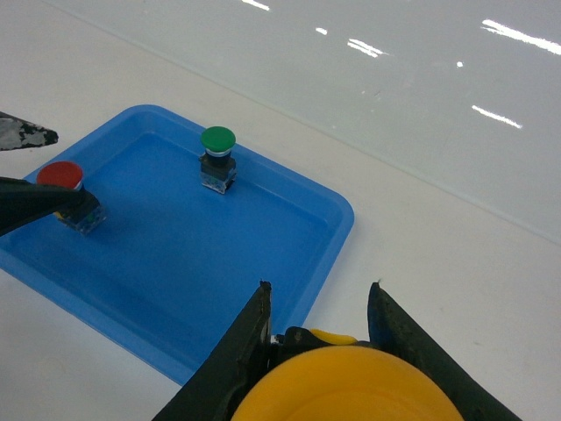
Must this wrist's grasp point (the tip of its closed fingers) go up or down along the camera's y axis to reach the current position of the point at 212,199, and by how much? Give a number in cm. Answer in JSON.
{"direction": "up", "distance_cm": 4.6}

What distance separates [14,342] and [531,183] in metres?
0.63

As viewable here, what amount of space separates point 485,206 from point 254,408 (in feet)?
1.77

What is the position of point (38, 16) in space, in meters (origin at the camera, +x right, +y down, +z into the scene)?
(-0.441, -0.358, 0.609)

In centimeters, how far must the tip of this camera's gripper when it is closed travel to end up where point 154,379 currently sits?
26.1

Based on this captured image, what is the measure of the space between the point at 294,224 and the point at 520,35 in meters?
0.36

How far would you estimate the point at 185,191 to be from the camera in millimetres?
426

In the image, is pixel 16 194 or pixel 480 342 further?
pixel 480 342

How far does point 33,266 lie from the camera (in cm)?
33.8

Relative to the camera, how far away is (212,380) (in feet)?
0.21

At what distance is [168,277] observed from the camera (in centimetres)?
35.6

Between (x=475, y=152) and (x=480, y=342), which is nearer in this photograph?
(x=480, y=342)

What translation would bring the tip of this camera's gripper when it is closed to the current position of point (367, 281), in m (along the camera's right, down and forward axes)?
(0.082, 0.049, 0.293)

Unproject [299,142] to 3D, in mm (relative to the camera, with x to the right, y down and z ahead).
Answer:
(18, -114, 522)

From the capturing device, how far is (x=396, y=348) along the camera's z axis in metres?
0.08

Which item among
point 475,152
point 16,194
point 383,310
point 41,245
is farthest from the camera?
point 475,152

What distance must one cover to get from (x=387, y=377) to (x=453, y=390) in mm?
12

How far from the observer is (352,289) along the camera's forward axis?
38.4cm

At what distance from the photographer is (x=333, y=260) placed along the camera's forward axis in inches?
14.42

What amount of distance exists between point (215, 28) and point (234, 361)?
605mm

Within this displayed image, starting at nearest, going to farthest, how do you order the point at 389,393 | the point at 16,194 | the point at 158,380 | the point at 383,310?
the point at 389,393 < the point at 383,310 < the point at 16,194 < the point at 158,380

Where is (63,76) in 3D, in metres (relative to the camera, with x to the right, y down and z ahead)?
(-0.343, -0.218, 0.527)

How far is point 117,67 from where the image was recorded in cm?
56.2

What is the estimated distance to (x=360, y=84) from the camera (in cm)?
50.9

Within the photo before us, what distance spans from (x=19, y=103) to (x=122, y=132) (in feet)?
0.56

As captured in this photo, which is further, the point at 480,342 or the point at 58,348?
the point at 480,342

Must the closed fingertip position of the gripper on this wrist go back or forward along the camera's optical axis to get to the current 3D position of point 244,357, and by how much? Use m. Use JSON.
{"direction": "back", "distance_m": 0.033}
